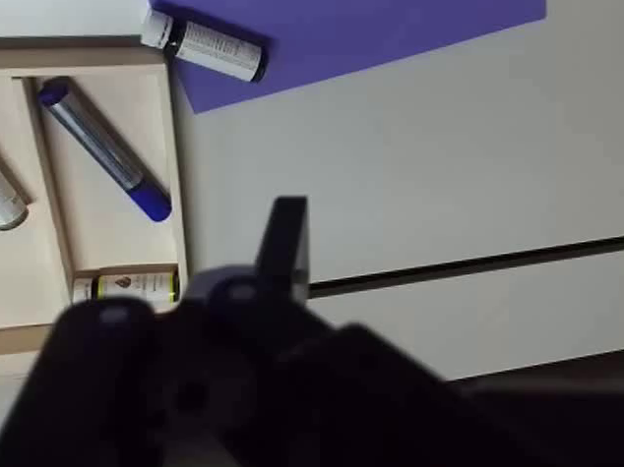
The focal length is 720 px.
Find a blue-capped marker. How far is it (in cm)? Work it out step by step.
Pixel: (103, 146)
Edges: (46, 81), (171, 212)
Span in pixels = √((171 - 46)² + (212 - 81)²) = 181 px
Physical span ≈ 13.1 cm
Depth = focal length × physical span / span in pixels = 720 × 13.1 / 181 = 52.1 cm
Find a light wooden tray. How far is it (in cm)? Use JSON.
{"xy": [2, 57], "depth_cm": 44.3}
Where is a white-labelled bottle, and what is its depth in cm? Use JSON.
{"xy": [218, 50], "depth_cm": 45.7}
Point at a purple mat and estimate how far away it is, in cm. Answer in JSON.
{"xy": [347, 4], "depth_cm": 48.1}
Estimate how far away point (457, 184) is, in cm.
59.8
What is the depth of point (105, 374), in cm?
9.5
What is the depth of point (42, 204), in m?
0.502
